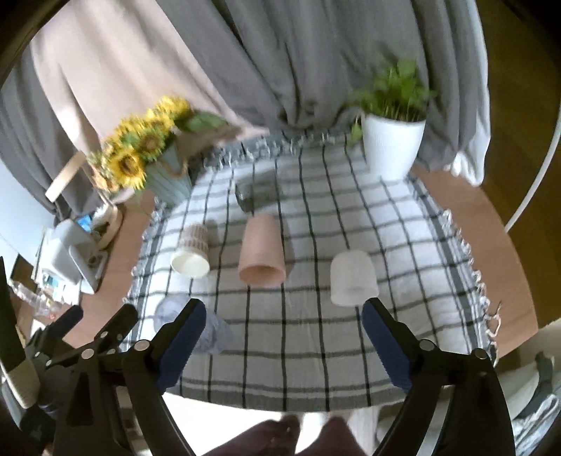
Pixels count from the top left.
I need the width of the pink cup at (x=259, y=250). 6.4cm
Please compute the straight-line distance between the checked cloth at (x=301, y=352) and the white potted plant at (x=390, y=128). 40.4cm
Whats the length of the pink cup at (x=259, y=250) 12.4cm
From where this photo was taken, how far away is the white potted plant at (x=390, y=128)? 32.1cm
